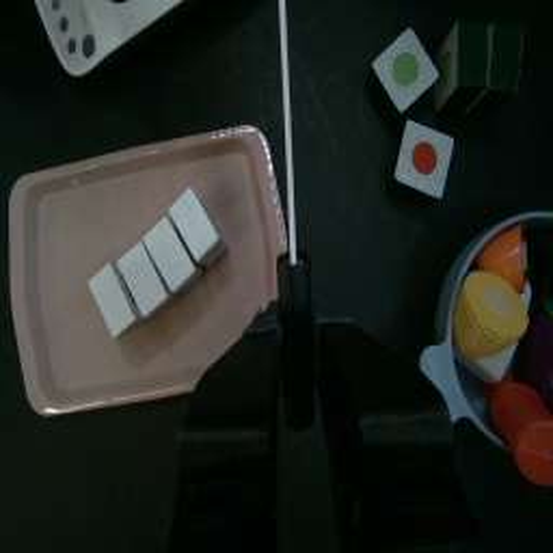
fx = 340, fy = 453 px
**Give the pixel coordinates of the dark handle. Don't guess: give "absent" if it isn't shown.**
column 288, row 303

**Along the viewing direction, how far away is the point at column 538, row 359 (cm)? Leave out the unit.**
22.7

